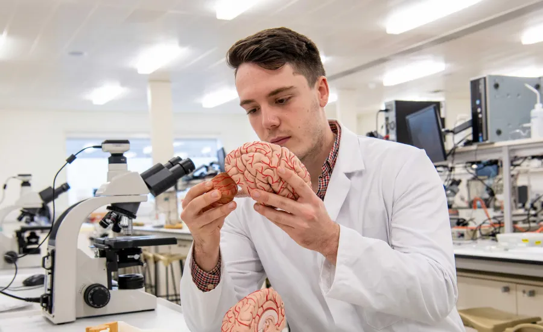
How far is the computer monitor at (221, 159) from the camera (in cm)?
578.1
